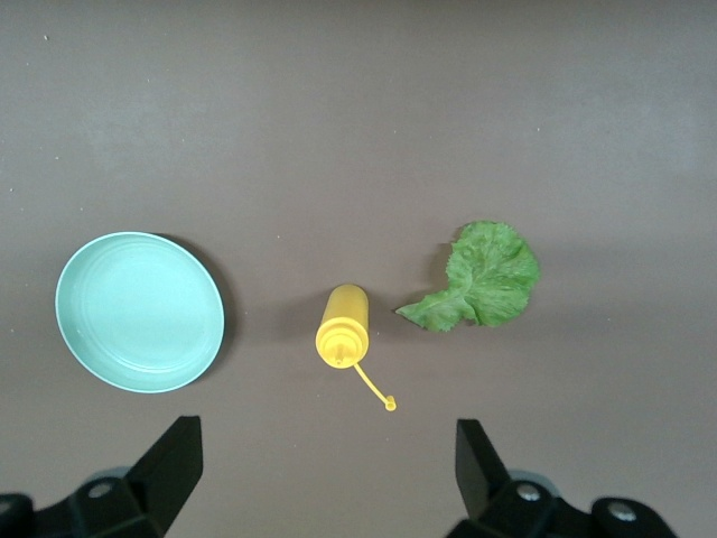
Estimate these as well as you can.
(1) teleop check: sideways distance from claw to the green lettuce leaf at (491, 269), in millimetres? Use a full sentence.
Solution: Compared with the fingertips, the green lettuce leaf at (491, 269) sits off to the side by 164 mm to the right.
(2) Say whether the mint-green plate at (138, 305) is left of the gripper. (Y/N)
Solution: Y
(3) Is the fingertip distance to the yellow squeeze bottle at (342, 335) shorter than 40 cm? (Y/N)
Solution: Y
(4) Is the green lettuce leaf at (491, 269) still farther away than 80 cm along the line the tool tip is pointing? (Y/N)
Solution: N
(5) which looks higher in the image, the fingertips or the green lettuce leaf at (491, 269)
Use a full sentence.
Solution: The green lettuce leaf at (491, 269) is higher in the image.
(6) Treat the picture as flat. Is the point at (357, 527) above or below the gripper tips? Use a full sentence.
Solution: The point at (357, 527) appears below the gripper tips in the picture.
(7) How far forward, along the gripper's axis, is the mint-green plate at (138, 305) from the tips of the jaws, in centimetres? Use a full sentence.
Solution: Depth-wise, along the approach, the mint-green plate at (138, 305) lies in front of the fingers by 36.0 cm.
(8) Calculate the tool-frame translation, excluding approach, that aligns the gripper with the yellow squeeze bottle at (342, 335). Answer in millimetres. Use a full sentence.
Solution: It's 4 mm to the left and 20 mm down in the gripper's frame.
